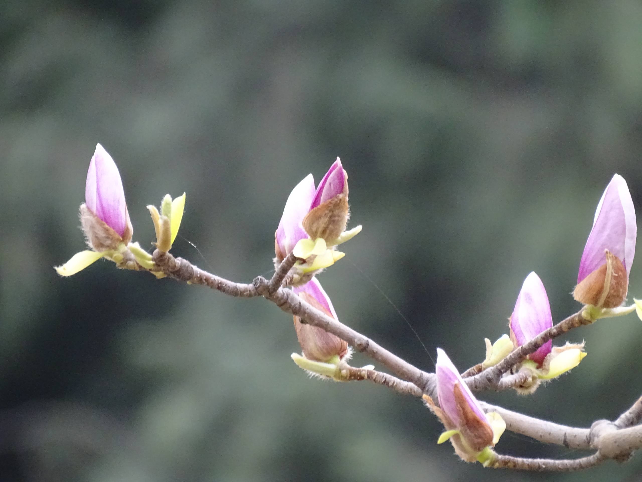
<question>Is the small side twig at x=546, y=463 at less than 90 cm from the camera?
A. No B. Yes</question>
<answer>B.</answer>
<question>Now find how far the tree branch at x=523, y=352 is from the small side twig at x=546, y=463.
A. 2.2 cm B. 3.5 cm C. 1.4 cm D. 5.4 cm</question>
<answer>D.</answer>
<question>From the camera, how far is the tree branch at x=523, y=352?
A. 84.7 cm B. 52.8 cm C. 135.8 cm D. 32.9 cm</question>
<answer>B.</answer>
